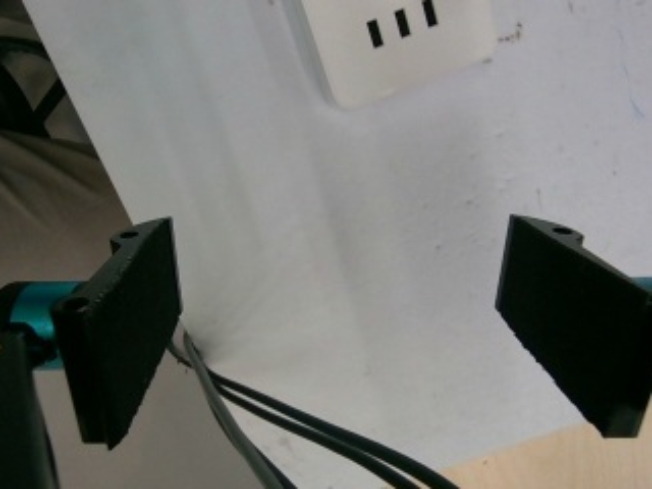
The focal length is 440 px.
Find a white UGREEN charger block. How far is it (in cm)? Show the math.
Location: (390, 43)
Edge pixels: (314, 53), (492, 53)
Apparent span = 492 - 314 = 178 px
Actual span ≈ 8.8 cm
Depth = focal length · actual span / apparent span = 440 · 8.8 / 178 = 21.8 cm
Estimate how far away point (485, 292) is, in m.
0.289
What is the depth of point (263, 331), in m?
0.289
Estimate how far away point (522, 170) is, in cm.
26.6
